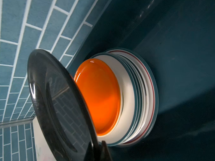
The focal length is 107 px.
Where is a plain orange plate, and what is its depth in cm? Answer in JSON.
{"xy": [99, 94], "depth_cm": 21.9}
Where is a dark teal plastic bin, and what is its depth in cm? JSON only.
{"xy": [188, 43], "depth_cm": 16.4}
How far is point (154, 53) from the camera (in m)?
0.200
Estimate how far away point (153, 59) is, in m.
0.201
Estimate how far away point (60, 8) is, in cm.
24.2
